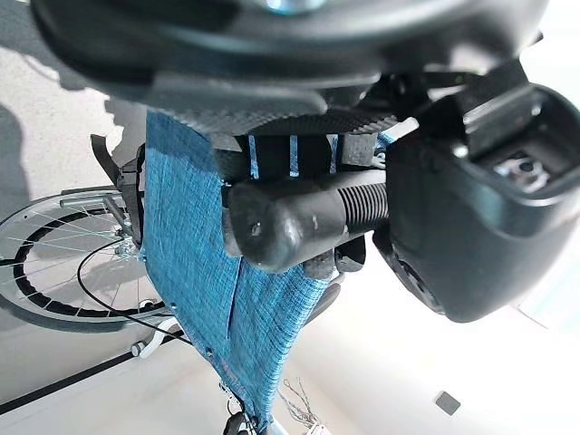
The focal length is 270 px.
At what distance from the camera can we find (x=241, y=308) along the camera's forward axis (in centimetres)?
31.9

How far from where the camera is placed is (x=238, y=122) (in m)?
0.070

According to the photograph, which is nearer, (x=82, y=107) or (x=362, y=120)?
(x=362, y=120)

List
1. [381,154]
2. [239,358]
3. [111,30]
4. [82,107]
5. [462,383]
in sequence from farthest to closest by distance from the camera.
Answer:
[462,383], [82,107], [239,358], [381,154], [111,30]

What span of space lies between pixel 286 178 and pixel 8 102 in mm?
783

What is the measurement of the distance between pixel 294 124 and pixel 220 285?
301mm

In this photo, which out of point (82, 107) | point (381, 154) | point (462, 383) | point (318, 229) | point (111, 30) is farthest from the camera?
point (462, 383)

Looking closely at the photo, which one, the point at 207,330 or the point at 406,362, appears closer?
the point at 207,330

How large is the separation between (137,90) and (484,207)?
75 mm

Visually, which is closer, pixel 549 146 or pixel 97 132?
pixel 549 146

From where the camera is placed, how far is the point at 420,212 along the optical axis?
7.7 centimetres

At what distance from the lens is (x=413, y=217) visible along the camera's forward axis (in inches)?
3.15

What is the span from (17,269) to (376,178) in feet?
3.153

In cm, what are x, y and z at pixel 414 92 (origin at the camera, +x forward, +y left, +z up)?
(6.2, -2.5, 3.1)

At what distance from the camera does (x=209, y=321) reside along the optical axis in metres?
0.387

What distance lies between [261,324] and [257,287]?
0.041 meters

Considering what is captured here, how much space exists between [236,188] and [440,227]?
0.072m

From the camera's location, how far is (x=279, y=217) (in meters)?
0.089

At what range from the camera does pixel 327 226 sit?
0.097 meters

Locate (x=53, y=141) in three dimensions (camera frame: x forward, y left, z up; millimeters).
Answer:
(644, 596, 203)

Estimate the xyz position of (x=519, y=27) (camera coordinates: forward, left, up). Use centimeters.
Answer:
(5.1, -4.1, 3.8)

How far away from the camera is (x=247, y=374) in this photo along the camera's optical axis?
0.341 m

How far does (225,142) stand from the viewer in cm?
10.5
